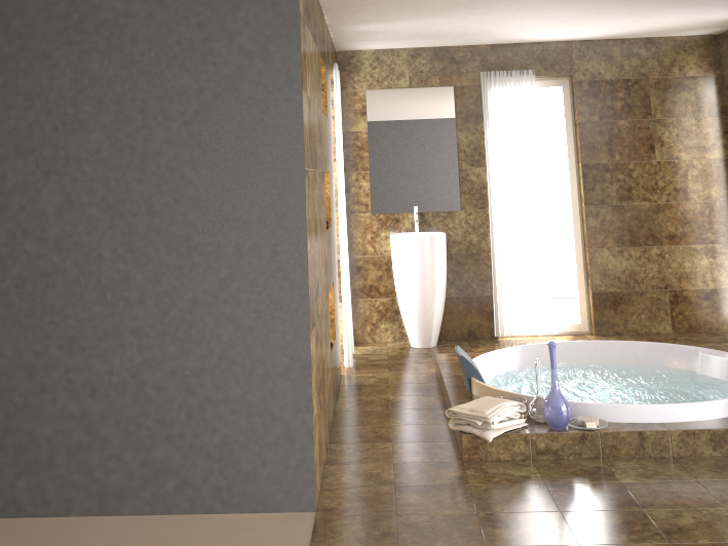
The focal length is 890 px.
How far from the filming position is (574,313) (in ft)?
30.4

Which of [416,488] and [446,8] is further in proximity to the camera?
[446,8]

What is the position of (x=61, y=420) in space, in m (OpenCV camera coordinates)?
(-1.31, 0.62, 4.08)

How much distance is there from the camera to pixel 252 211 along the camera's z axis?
3977mm

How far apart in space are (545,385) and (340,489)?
1896 millimetres

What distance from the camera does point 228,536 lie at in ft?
12.7

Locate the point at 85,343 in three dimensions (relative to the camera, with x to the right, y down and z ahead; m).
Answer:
(-1.22, 0.30, 4.05)

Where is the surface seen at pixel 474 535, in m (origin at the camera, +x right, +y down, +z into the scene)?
(0.42, 0.97, 3.81)

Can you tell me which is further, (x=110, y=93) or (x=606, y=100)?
(x=606, y=100)

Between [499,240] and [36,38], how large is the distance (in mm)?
4739

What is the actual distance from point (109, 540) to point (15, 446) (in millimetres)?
622

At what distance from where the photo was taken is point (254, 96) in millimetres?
3922

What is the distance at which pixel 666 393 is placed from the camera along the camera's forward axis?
218 inches

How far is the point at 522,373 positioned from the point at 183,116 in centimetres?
316

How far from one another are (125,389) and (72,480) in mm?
434

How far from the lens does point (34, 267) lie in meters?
4.02

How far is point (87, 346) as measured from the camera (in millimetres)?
4050

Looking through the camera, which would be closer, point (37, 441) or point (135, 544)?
point (135, 544)

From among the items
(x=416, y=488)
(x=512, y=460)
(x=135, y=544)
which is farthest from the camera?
(x=512, y=460)

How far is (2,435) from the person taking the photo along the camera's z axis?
4095 mm

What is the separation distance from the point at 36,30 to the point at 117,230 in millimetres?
997

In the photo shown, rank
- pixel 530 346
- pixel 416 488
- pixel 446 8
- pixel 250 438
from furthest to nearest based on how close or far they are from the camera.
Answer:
pixel 530 346, pixel 446 8, pixel 416 488, pixel 250 438

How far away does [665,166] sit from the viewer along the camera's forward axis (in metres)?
7.70
